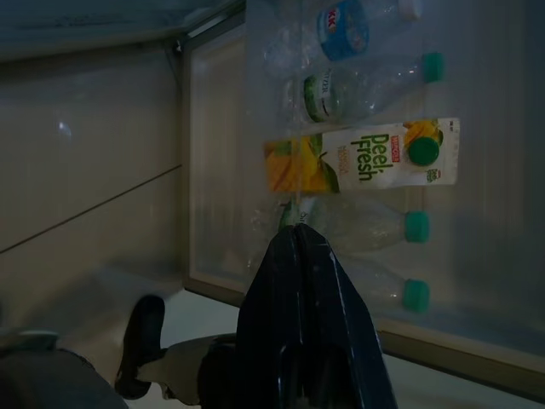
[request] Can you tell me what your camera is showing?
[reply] I see an open drawer holding a row of clear plastic bottles and a mango juice carton, with my dark gripper reaching in over them.
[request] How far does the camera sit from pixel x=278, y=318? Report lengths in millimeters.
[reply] 69
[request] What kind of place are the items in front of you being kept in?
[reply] An open drawer, likely a fridge's
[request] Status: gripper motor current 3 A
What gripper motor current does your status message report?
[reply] 3 A
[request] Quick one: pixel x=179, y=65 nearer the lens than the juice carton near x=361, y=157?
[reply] No
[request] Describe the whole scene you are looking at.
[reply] My dark gripper is over an open, pale drawer in a dim room. Inside are clear plastic bottles, most with green caps, and a Peel Fresh carton with a green cap. Beside the drawer is a tiled floor, where someone's leg and dark shoe can be seen.
